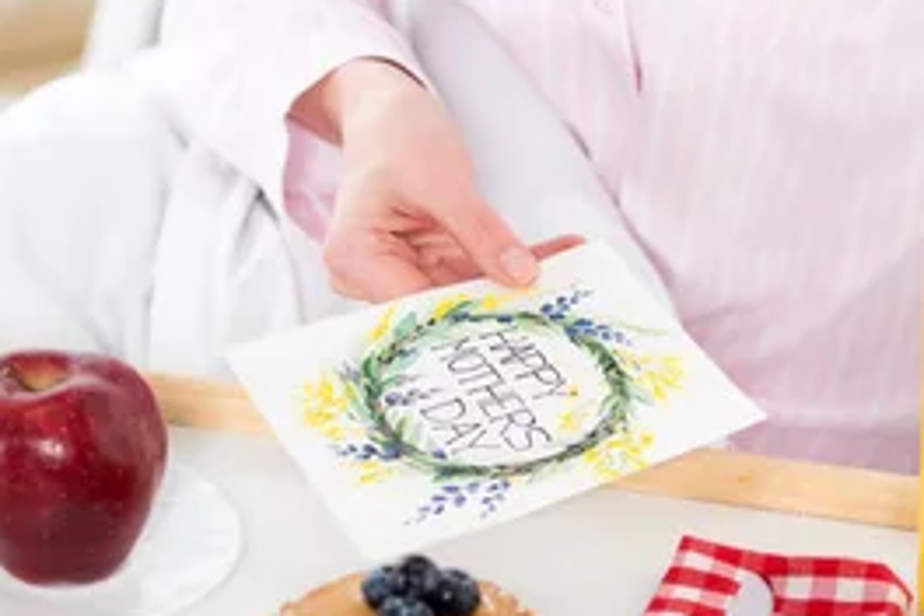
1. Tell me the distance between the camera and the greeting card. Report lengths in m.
1.48 m
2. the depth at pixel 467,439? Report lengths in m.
1.46 m
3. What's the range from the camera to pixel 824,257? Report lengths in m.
1.77 m
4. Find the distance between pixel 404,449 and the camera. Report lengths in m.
1.46 m
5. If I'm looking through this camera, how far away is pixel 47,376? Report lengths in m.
1.41 m
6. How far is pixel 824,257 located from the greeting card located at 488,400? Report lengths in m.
0.33 m
